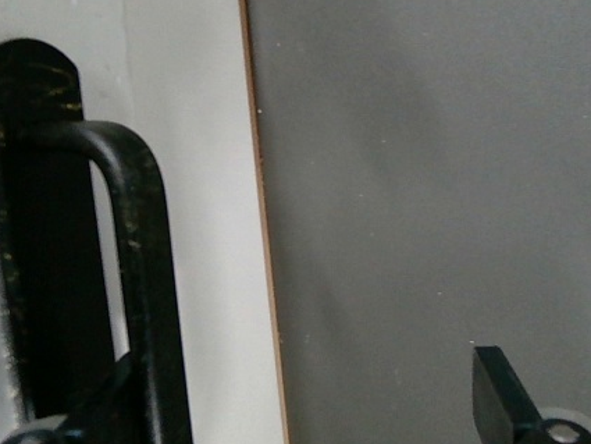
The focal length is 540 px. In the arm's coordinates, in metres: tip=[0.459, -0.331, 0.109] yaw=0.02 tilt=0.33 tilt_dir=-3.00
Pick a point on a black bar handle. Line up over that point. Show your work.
Black bar handle: pixel (139, 258)
Spot straight below the gripper: (407, 272)
Error right in the image ≈ -0.021 m
Error up in the image ≈ 0.050 m
Image right, in the arm's axes = (cos(yaw), sin(yaw)) = (cos(0.02), sin(0.02)) = (1.000, 0.020)
Image up, in the arm's axes = (-sin(yaw), cos(yaw)) = (-0.020, 1.000)
Move = error right * image right + error up * image up = -0.021 * (1.000, 0.020) + 0.050 * (-0.020, 1.000) = (-0.022, 0.050) m
New position = tip + move = (0.459, -0.331) + (-0.022, 0.050) = (0.437, -0.281) m
Length of the move = sqrt((-0.022)^2 + 0.050^2) = 0.055 m
Lined up before the move (within 0.02 m)? 0.055 >= 0.02, so no
